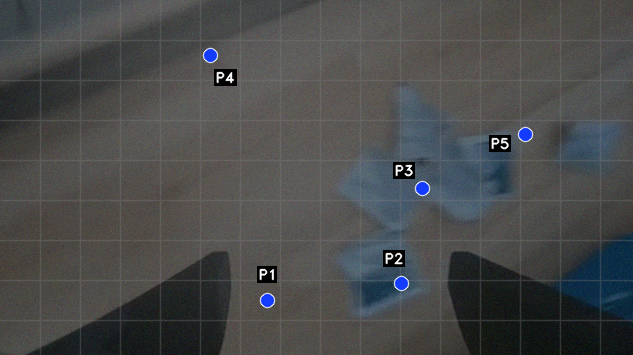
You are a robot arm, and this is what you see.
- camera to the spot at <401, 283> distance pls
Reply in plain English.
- The spot at <401, 283> has a depth from the camera of 275 mm.
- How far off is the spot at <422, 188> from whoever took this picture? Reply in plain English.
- The spot at <422, 188> is at a depth of 283 mm.
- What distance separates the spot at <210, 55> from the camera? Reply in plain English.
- From where the picture was taken, the spot at <210, 55> is about 255 mm away.
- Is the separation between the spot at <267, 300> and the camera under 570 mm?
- Yes
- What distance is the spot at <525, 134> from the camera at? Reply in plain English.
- The depth of the spot at <525, 134> is 318 mm.
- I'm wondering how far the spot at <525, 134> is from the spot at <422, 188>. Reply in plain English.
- The spot at <422, 188> and the spot at <525, 134> are 98 mm apart.
